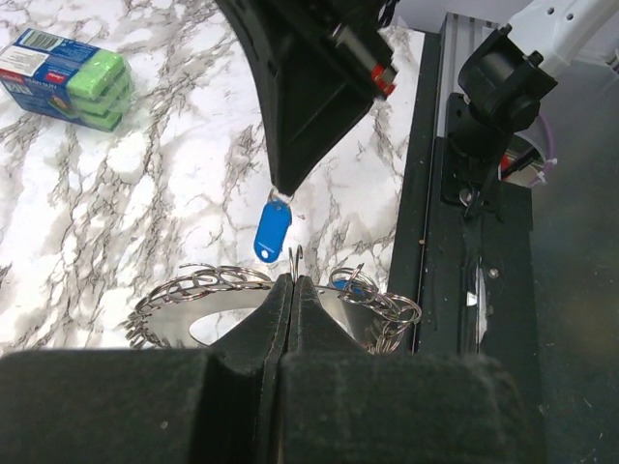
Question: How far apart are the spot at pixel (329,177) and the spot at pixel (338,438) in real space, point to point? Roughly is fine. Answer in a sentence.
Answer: Between the spot at pixel (329,177) and the spot at pixel (338,438), the distance is 45 cm.

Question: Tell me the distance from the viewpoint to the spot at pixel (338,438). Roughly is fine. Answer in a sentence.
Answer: In camera coordinates, the spot at pixel (338,438) has a depth of 3 cm.

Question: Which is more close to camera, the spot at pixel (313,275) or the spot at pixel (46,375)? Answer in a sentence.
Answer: Of the spot at pixel (313,275) and the spot at pixel (46,375), the one in front from the camera's view is the spot at pixel (46,375).

